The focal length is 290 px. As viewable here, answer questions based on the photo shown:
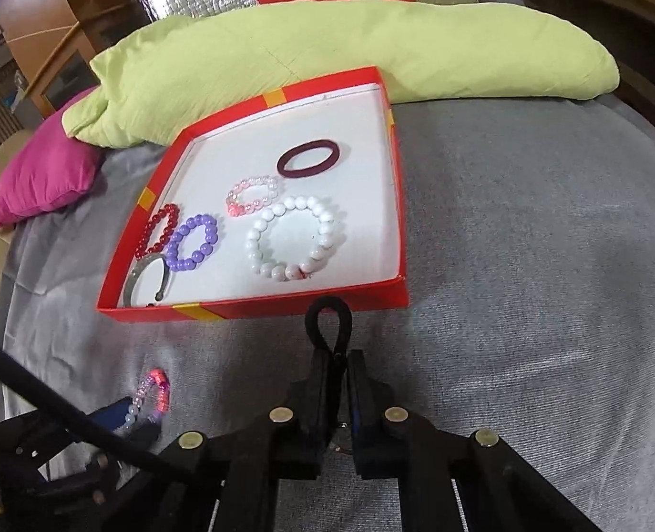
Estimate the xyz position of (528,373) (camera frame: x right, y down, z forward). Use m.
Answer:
(0.100, 0.052, 0.114)

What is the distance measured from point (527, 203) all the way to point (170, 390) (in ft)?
0.92

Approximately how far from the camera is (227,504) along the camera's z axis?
4.4 centimetres

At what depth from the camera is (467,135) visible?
22.5 cm

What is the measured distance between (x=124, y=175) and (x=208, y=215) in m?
0.37

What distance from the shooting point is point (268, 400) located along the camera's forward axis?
0.14 metres

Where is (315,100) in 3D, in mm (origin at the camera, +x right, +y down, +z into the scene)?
(-14, -192, 300)

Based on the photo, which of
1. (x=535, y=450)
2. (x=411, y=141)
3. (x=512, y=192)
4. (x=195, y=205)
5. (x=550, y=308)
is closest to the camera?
(x=535, y=450)

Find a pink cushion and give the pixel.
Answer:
(43, 175)

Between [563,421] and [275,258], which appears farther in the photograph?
[275,258]

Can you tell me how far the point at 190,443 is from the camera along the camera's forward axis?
0.06 meters

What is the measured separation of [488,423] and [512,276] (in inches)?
3.29

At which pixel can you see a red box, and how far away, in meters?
(281, 306), 0.157 meters

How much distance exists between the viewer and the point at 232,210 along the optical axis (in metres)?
0.23

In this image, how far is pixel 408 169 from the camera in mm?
214

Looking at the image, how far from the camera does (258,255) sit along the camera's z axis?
0.19m

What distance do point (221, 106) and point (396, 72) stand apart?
0.708 ft

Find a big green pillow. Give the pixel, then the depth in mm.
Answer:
[329, 55], 267 mm

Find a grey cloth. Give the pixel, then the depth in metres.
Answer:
[544,241], 0.151 metres

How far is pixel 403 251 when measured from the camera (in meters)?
0.14

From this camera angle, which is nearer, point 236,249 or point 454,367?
point 454,367
